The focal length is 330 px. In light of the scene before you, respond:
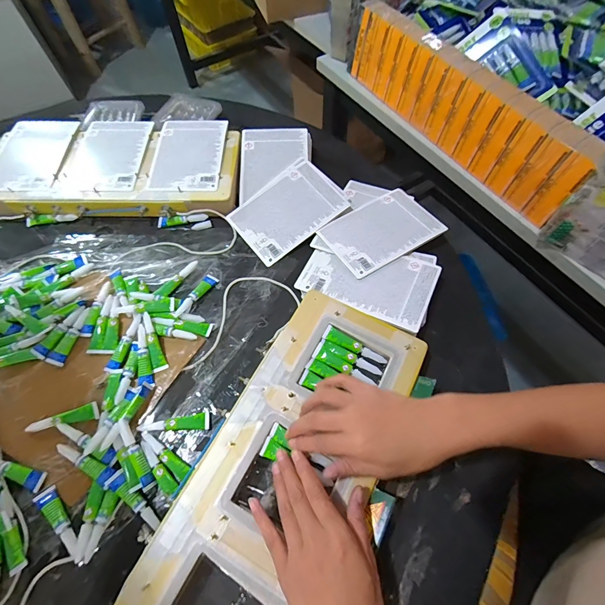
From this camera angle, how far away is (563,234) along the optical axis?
47.3cm

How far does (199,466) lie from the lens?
13.78 inches

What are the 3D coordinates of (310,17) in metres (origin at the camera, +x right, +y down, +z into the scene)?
(0.020, -0.700, 0.817)

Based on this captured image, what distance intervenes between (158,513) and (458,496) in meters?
0.332

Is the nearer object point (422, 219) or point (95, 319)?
point (95, 319)

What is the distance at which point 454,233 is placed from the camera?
1280 mm

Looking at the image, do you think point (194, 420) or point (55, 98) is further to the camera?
point (55, 98)

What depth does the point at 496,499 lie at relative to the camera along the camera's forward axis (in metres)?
0.375

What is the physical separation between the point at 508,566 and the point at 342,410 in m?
0.249

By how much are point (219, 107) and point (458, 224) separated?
948mm

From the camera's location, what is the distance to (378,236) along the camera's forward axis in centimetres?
50.4

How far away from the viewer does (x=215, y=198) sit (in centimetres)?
52.3

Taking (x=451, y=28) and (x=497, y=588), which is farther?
(x=451, y=28)

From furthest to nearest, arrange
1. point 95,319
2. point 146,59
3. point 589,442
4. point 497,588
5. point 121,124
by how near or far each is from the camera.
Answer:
1. point 146,59
2. point 121,124
3. point 95,319
4. point 497,588
5. point 589,442

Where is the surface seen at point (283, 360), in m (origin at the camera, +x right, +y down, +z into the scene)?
(-0.023, 0.071, 0.402)

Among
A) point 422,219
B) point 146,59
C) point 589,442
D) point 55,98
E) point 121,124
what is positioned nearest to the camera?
point 589,442

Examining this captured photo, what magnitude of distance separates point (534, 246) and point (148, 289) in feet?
1.949

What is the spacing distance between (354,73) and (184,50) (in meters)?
1.667

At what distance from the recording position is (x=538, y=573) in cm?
35.0

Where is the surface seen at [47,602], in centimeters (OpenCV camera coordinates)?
(-25.1, 29.5, 32.8)

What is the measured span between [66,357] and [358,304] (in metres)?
0.386

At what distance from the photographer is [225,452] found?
0.355 metres

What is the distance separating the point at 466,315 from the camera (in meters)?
0.445
